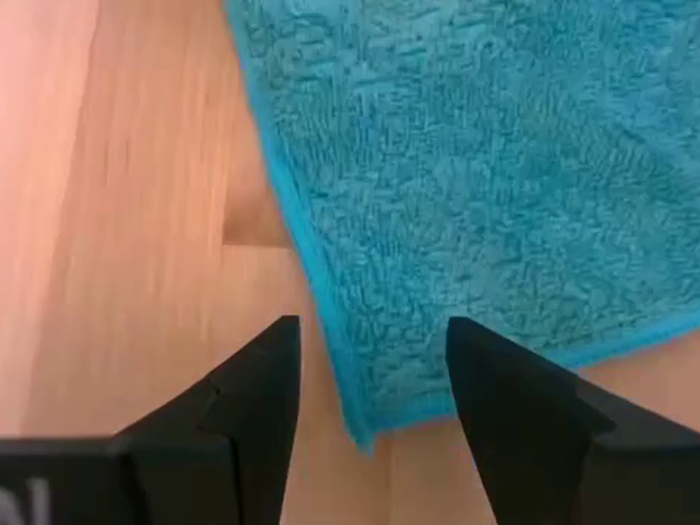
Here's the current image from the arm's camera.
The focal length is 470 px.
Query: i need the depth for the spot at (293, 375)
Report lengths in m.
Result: 0.100 m
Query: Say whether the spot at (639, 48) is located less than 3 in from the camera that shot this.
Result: nope
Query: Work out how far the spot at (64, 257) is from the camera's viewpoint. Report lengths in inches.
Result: 5.0 in
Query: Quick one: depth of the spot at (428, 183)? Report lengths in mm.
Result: 130 mm
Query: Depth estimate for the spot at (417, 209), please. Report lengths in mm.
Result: 129 mm
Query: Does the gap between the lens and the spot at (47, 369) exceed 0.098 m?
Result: yep
